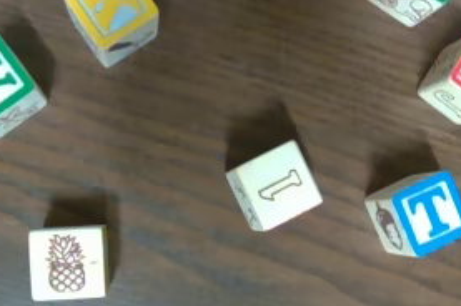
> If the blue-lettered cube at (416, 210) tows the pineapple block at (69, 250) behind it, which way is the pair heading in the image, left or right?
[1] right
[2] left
1
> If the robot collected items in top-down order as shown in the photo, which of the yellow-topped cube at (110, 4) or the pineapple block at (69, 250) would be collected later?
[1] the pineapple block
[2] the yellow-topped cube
1
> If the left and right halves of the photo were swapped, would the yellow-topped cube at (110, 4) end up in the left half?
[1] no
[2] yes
1
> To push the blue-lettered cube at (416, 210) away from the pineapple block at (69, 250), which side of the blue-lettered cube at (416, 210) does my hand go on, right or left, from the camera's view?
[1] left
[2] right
1
